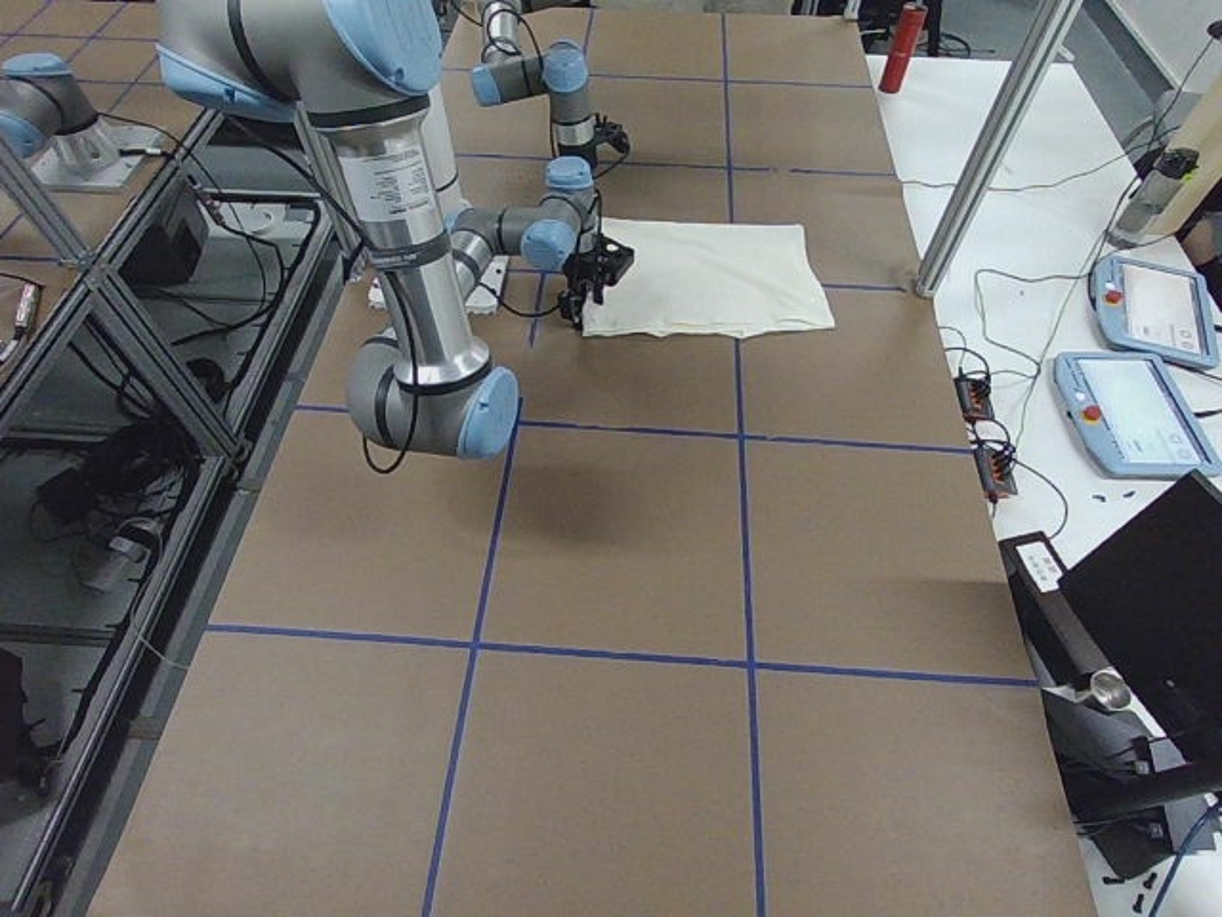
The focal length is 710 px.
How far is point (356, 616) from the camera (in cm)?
104.9
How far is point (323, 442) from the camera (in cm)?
122.4
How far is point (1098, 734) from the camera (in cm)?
101.2
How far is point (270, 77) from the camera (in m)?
0.637
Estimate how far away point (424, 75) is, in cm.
64.1
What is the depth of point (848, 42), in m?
2.060
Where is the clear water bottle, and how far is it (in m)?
(1148, 197), 1.619 m
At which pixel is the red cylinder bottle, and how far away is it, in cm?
(909, 29), 194.7 cm
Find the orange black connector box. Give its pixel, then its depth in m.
(972, 392), 1.380 m
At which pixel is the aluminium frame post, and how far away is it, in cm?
(1049, 33), 101.9 cm
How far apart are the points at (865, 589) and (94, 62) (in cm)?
248.4
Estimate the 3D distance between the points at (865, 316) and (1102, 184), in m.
0.981
